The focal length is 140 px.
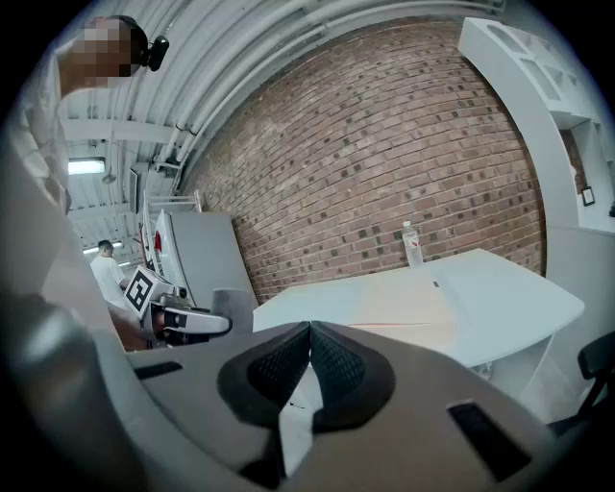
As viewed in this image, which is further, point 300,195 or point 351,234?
point 300,195

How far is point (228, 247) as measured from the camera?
1.108 m

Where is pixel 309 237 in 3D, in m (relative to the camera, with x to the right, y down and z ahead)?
(0.003, -0.077, 0.935)

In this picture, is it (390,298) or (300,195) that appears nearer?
(390,298)

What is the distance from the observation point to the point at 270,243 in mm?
1099

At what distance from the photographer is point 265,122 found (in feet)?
2.984

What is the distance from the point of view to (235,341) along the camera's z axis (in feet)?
0.221

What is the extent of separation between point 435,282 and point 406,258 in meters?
0.272

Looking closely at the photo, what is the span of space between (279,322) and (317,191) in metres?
0.741

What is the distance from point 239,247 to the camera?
1.289m

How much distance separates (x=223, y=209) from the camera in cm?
131.6

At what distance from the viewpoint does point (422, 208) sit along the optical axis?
60.9 cm

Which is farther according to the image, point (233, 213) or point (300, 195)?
point (233, 213)

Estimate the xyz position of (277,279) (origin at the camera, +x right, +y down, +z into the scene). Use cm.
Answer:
(-25.8, 23.7, 113.7)

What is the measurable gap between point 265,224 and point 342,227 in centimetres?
59.6

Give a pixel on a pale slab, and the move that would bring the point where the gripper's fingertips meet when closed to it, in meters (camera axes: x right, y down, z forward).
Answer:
(404, 306), offset (0.311, 0.128, 0.295)

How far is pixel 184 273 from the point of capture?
76.7 centimetres

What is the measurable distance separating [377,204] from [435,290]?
1.653 feet
